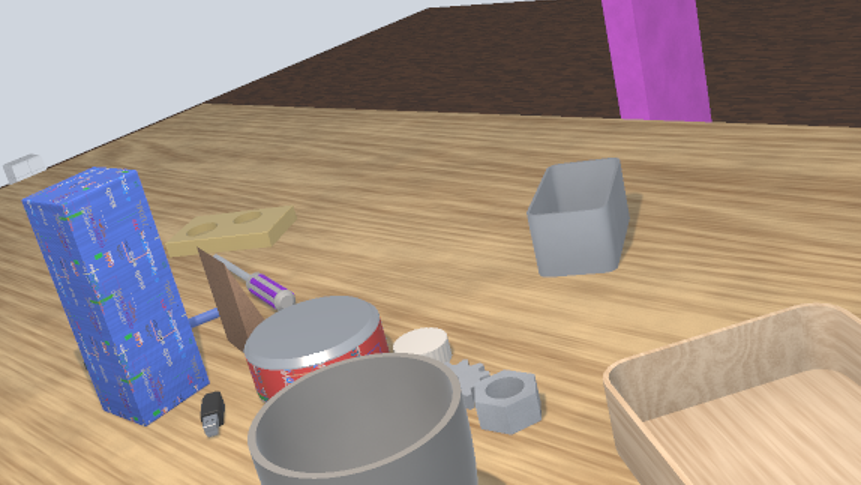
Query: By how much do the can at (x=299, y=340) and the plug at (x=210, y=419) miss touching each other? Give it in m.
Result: 0.02
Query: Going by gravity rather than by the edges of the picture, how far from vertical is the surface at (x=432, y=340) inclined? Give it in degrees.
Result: 89
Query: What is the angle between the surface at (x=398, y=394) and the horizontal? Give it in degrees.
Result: 88
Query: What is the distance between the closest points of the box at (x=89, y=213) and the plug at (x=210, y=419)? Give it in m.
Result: 0.02
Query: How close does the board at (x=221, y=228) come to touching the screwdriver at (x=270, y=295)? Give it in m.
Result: 0.03
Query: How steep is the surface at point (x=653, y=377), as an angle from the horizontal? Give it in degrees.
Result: 90
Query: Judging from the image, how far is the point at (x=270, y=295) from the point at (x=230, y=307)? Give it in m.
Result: 0.06
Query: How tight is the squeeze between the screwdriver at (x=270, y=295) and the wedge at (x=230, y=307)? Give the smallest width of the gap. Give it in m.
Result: 0.02
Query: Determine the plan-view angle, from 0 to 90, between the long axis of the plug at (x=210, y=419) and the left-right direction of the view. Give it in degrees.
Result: 80
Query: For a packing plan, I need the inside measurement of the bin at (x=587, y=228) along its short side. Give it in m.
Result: 0.05
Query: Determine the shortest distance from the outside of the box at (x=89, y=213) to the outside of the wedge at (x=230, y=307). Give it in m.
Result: 0.03
